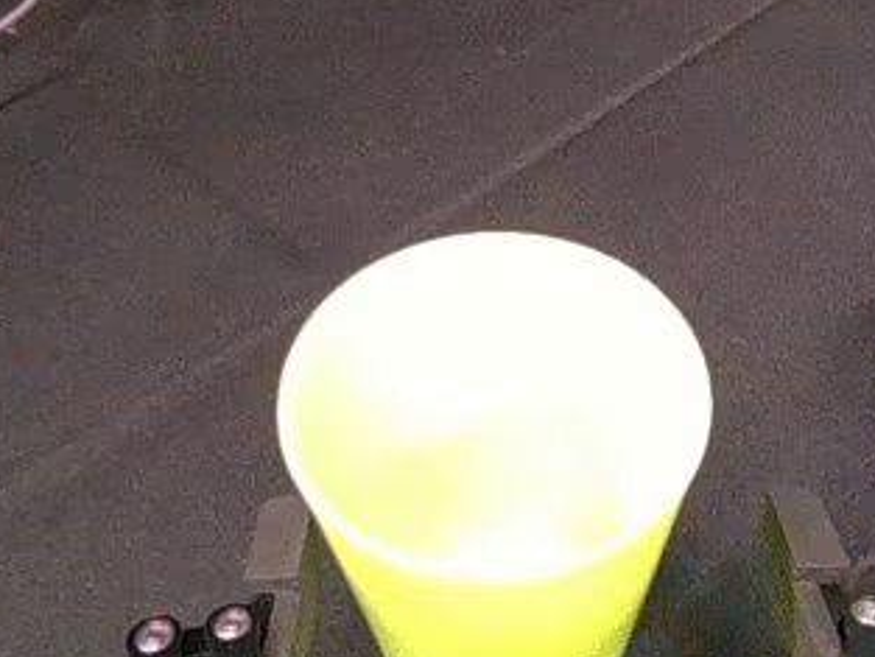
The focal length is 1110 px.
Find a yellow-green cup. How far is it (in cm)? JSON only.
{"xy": [499, 395], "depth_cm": 19.9}
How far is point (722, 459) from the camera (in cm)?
24.8
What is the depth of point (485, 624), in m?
0.15
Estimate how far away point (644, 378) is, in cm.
17.6
